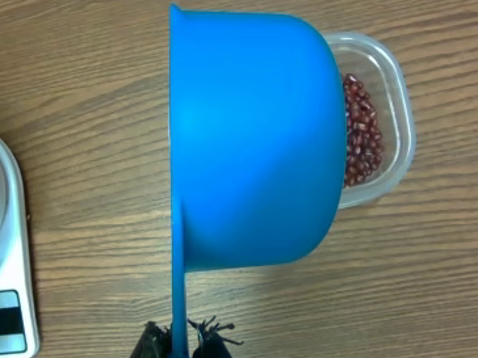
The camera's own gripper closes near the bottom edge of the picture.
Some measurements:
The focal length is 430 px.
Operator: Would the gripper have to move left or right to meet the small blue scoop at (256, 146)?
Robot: Hmm, right.
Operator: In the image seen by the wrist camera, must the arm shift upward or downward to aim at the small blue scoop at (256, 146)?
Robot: Up.
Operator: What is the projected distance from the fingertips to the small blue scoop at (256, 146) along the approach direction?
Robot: About 1.8 cm.
